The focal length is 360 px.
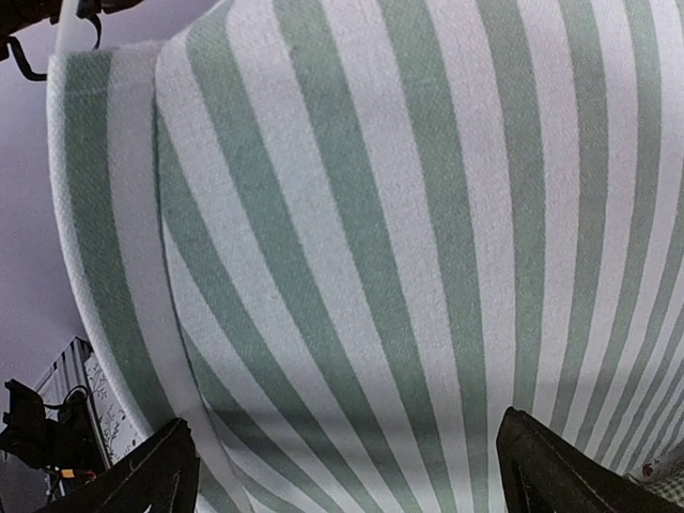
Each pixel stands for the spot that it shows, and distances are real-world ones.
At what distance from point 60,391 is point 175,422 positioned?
23.29 inches

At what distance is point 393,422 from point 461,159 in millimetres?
80

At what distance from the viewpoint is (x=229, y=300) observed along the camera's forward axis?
0.083 m

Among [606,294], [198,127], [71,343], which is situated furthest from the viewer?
[71,343]

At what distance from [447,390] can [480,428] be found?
0.027 metres

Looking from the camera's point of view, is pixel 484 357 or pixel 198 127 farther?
pixel 484 357

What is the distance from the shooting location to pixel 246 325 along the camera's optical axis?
0.283 ft

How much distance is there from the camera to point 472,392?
101mm

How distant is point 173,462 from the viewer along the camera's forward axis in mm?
79

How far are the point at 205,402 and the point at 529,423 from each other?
91 mm

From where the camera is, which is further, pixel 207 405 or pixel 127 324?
pixel 207 405

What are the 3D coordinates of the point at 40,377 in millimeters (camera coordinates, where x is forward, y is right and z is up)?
(489, -567, -230)

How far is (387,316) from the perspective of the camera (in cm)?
8.7

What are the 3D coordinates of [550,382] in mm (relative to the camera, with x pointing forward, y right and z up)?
(104, 69, -43)

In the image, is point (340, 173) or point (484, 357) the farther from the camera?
point (484, 357)

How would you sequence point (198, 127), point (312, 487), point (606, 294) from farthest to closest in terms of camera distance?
1. point (312, 487)
2. point (606, 294)
3. point (198, 127)

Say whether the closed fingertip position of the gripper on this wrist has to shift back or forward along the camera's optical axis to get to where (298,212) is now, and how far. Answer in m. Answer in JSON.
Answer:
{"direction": "back", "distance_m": 0.018}

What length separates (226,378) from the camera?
0.093 metres

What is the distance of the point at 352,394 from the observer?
9.9 centimetres

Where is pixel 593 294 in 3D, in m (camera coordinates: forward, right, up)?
(0.089, 0.073, -0.012)

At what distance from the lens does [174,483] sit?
0.079m

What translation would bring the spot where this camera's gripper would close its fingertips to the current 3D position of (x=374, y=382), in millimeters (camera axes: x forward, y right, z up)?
(3, 7, 17)

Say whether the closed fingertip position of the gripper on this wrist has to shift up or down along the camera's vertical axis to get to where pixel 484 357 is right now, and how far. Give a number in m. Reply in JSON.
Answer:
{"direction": "up", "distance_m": 0.023}

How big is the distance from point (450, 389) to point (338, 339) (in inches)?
1.55

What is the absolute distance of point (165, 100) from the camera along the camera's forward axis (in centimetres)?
6.3

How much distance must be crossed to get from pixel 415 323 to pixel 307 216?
3.8cm

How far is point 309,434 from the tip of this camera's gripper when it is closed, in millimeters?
18
